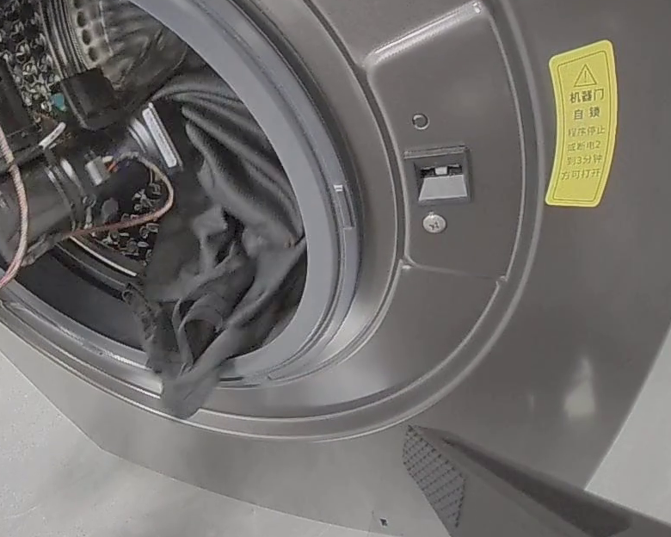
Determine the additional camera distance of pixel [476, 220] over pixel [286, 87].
29 mm
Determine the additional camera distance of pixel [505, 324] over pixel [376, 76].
64 mm
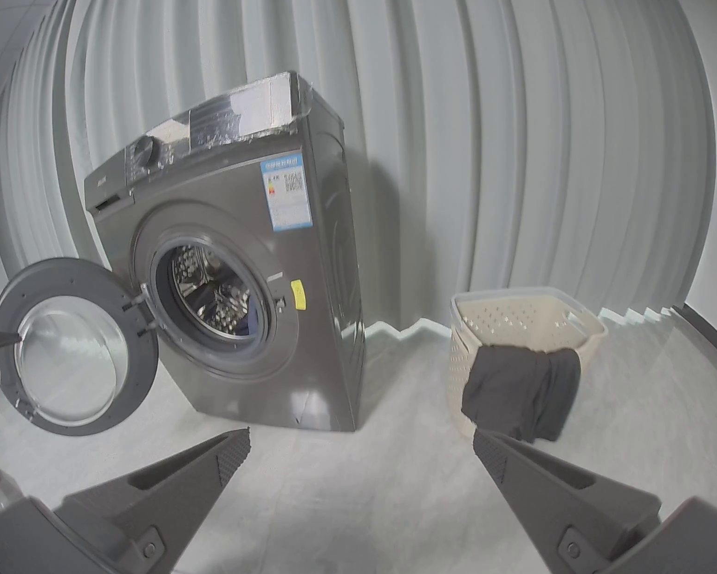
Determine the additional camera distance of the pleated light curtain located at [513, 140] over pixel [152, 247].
249 mm
